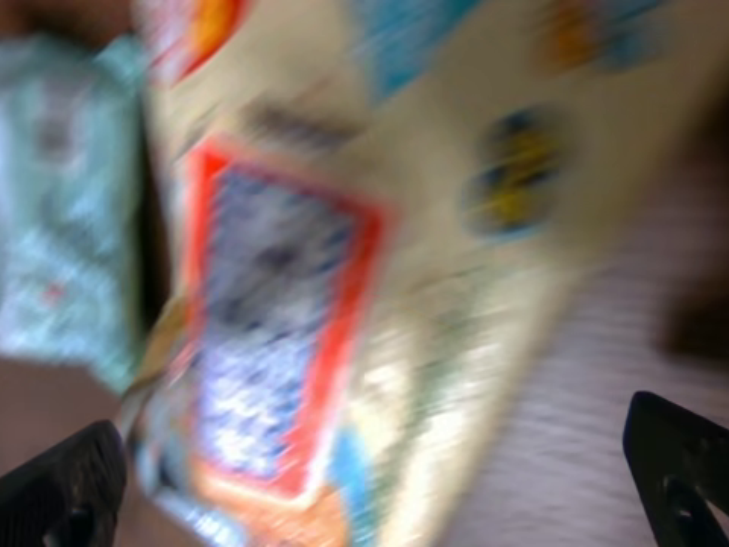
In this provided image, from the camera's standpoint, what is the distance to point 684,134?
3.60 inches

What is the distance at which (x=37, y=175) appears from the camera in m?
0.154

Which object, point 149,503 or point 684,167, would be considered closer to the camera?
point 684,167

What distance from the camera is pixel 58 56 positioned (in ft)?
0.509

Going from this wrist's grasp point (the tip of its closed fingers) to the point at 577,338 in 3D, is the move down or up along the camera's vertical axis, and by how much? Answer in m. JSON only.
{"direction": "up", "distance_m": 0.020}

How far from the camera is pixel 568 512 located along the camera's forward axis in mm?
130

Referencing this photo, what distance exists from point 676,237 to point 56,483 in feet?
0.387

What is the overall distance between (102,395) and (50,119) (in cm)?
14.5

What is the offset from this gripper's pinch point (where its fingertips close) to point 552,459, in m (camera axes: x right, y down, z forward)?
(0.050, 0.014, 0.032)

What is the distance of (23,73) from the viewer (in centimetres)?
15.1

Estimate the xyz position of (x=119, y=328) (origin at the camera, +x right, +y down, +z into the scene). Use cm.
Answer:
(-8.8, 2.0, 17.6)

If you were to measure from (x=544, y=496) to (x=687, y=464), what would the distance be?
63 mm

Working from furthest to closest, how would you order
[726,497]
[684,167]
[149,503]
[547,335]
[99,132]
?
[149,503], [99,132], [547,335], [684,167], [726,497]

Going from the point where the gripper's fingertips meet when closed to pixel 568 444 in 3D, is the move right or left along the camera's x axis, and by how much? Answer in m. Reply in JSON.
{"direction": "right", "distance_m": 0.052}

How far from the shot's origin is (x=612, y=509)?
0.404ft

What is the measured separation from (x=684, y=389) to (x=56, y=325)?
18.7 centimetres

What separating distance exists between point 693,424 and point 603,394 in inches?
1.38

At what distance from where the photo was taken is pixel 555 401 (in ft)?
0.399

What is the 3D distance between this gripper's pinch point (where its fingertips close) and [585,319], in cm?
5.9

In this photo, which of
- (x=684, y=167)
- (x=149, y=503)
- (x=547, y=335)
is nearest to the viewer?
(x=684, y=167)

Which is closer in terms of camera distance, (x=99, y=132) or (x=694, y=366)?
(x=694, y=366)

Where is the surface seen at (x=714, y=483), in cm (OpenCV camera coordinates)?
(5.1, 3.1, 7.1)

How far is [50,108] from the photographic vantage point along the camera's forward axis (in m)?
0.150

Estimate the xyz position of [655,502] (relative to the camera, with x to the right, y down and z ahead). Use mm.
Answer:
(51, 40, 86)

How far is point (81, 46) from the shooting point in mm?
167

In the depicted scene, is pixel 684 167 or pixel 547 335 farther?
pixel 547 335

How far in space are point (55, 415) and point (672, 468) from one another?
303mm
